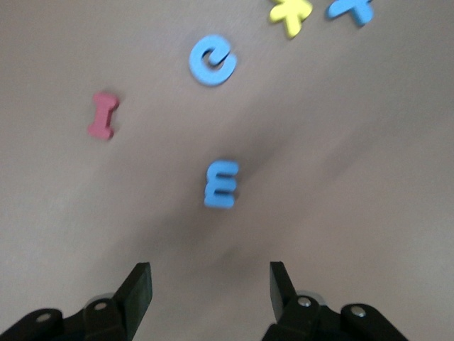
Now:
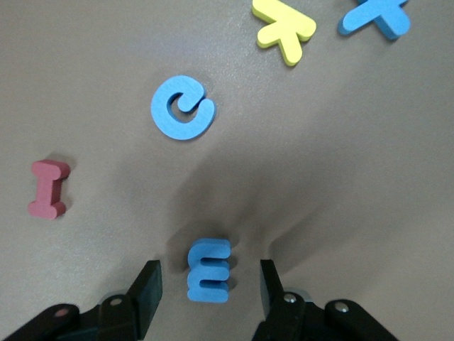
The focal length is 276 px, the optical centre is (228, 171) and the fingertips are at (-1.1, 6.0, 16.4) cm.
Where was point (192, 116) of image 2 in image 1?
[219, 67]
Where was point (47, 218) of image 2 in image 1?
[101, 138]
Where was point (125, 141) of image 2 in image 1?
[165, 83]
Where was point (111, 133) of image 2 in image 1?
[155, 75]
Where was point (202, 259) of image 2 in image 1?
[216, 175]
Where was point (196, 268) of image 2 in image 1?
[212, 181]
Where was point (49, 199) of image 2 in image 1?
[103, 123]
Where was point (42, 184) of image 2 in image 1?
[99, 111]
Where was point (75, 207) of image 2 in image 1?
[121, 132]
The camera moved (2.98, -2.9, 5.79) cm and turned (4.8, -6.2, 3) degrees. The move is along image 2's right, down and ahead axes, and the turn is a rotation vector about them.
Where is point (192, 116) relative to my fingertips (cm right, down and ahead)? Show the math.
Same point in image 1: (219, 67)
Lens distortion: small
Corrected for the turn = (219, 67) rotated by (-4.8, 6.2, -3) degrees = (244, 92)
Shift in x = 244 - 192 = 52 px
Pixels from centre = 244 - 228 = 16 px
Depth = (focal length * move right - pixels from centre * move ahead) / shift = (276 * 2.98 - 16 * 5.79) / 52 = (822.48 - 92.64) / 52 = 729.84 / 52 = 14.0 cm
Right of the camera = (x - centre x) * depth / focal length = (192 - 228) * 14.0 / 276 = -1.8 cm
Down from the camera = (y - centre y) * depth / focal length = (116 - 171) * 14.0 / 276 = -2.8 cm
From the fingertips = (right, down, depth) - fingertips = (-1.8, -2.8, 14.0) - (-1.1, 6.0, 16.4) = (-0.7, -8.8, -2.4) cm
If I closed now, would that point be between the fingertips? no
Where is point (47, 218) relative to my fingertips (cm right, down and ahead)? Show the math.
Same point in image 1: (101, 138)
Lens distortion: small
Corrected for the turn = (101, 138) rotated by (-4.8, 6.2, -3) degrees = (135, 168)
Shift in x = 135 - 47 = 88 px
Pixels from centre = 135 - 228 = -93 px
Depth = (focal length * move right - pixels from centre * move ahead) / shift = (276 * 2.98 - (-93) * 5.79) / 88 = (822.48 - (-538.47)) / 88 = 1360.95 / 88 = 15.5 cm
Right of the camera = (x - centre x) * depth / focal length = (47 - 228) * 15.5 / 276 = -10.2 cm
Down from the camera = (y - centre y) * depth / focal length = (218 - 171) * 15.5 / 276 = 2.6 cm
From the fingertips = (right, down, depth) - fingertips = (-10.2, 2.6, 15.5) - (-1.1, 6.0, 16.4) = (-9.1, -3.4, -0.9) cm
If I closed now, would that point be between the fingertips? no
